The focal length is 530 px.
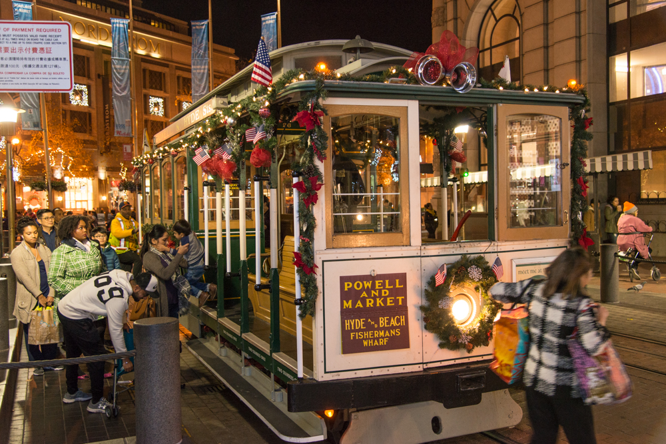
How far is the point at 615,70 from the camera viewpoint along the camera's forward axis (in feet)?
55.8

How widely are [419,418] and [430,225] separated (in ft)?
47.1

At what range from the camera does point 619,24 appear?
16906 mm

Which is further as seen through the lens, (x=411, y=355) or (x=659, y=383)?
(x=659, y=383)

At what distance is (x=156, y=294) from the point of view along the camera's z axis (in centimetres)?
634

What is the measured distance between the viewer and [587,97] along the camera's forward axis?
5.24m

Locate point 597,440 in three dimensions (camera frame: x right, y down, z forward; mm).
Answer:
(2307, 1904, 4660)

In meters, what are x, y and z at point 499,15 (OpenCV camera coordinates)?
(6.42, -7.94, 20.58)

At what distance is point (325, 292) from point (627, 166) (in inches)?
488

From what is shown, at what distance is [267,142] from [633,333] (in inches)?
253

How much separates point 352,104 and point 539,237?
2.17m

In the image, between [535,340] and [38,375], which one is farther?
[38,375]

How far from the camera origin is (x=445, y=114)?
5.98 m

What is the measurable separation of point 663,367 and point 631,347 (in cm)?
80

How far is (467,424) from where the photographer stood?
4.59 metres

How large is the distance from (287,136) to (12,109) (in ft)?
26.6

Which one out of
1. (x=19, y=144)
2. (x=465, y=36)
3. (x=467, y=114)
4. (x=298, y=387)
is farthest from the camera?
(x=19, y=144)

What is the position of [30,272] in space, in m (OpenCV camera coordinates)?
(-3.63, 0.61, 6.41)

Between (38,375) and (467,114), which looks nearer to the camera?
(467,114)

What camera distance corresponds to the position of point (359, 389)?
4137 millimetres

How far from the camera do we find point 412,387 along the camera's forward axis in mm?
4242

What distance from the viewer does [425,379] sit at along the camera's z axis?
4.29 m

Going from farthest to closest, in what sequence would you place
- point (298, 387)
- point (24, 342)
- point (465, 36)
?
point (465, 36)
point (24, 342)
point (298, 387)
